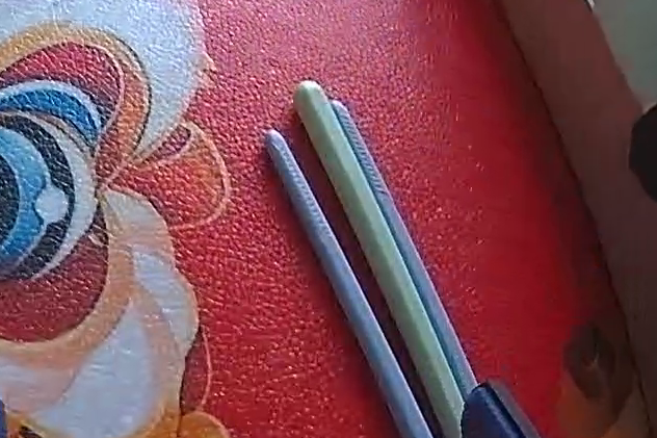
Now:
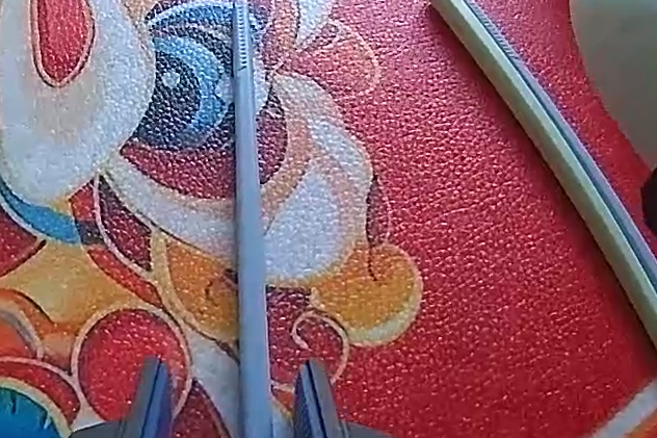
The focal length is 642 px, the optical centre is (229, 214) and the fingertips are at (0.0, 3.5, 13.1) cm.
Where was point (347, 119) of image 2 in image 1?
[180, 254]
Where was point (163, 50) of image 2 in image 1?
out of view
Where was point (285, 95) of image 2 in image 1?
[113, 218]
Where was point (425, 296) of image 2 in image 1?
out of view
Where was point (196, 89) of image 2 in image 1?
[15, 201]
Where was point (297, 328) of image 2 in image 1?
out of view
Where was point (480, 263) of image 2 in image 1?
out of view
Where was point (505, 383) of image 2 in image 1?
out of view
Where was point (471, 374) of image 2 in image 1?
out of view
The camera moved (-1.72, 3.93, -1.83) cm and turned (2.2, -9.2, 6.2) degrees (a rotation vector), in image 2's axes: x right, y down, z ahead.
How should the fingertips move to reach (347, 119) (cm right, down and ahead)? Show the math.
Match in image 1: (180, 254)
Lens distortion: small
Without the rotation = (180, 254) rotated by (-2.2, 9.2, -6.2) degrees = (289, 278)
Disparity in y = 278 - 119 = 159 px
Pixels from centre = 278 - 214 = 64 px
Depth = (focal length * move down - pixels from centre * move ahead) / disparity = (642 * 3.93 - 64 * (-1.83)) / 159 = (2523.06 - (-117.12)) / 159 = 2640.18 / 159 = 16.6 cm
Right of the camera = (x - centre x) * depth / focal length = (347 - 229) * 16.6 / 642 = 3.1 cm
Down from the camera = (y - centre y) * depth / focal length = (119 - 214) * 16.6 / 642 = -2.5 cm
From the fingertips = (right, down, depth) - fingertips = (3.1, -2.5, 16.6) - (0.0, 3.5, 13.1) = (3.1, -6.0, 3.5) cm
Between the fingers? no
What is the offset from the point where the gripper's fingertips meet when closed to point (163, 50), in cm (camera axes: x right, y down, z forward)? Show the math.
Match in image 1: out of view, so can't triangulate
Depth by eye ~ 17.2 cm
Right of the camera = (x - centre x) * depth / focal length = (163 - 229) * 17.2 / 642 = -1.8 cm
Down from the camera = (y - centre y) * depth / focal length = (50 - 214) * 17.2 / 642 = -4.4 cm
From the fingertips = (right, down, depth) - fingertips = (-1.8, -4.4, 17.2) - (0.0, 3.5, 13.1) = (-1.8, -7.9, 4.1) cm
Between the fingers? no
